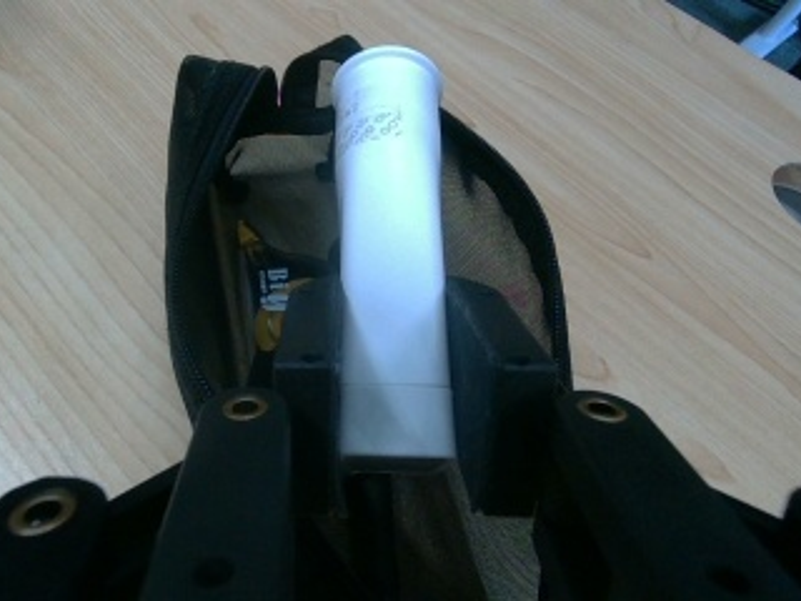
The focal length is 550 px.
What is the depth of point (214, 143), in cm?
13.4
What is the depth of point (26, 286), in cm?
19.2
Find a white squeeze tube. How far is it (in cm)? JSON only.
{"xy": [394, 436], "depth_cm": 9.0}
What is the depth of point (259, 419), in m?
0.070
